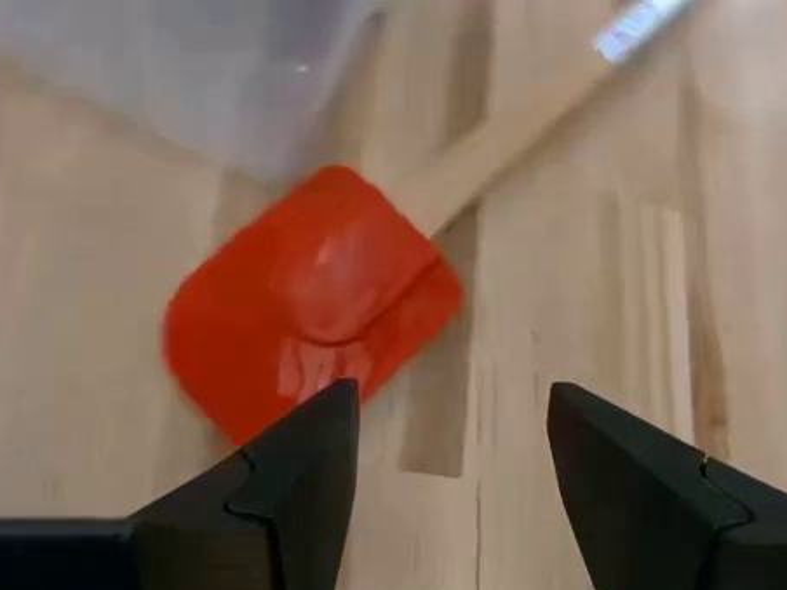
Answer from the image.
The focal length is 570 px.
Relative to my fingers, the spatula is on my left.
The lateral offset of the handle from the gripper fingertips is 2 mm left.
The depth of the handle is 200 mm.
